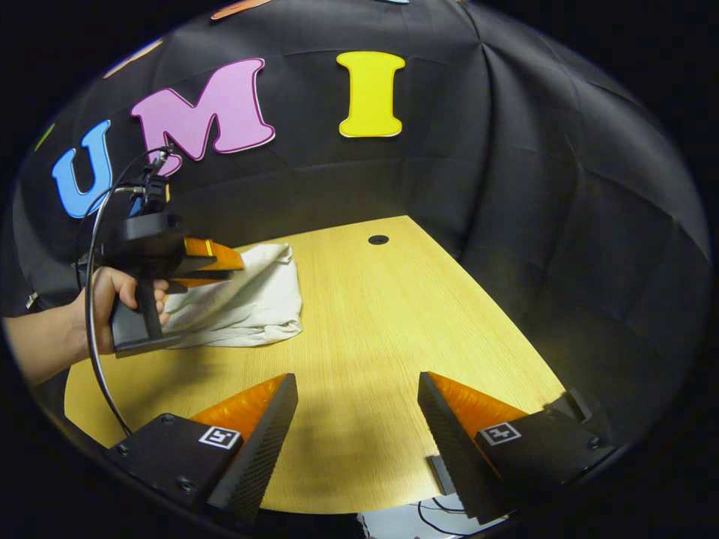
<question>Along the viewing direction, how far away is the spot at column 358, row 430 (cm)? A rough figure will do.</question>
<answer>23 cm.</answer>
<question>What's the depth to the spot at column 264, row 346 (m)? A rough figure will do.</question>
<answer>0.37 m.</answer>
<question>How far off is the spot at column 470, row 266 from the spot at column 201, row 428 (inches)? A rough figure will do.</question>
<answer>31 in.</answer>
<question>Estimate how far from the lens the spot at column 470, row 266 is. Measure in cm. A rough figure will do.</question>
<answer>73 cm.</answer>
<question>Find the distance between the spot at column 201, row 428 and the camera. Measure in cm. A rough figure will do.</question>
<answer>6 cm.</answer>
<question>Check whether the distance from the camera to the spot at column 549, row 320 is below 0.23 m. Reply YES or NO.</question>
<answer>NO.</answer>
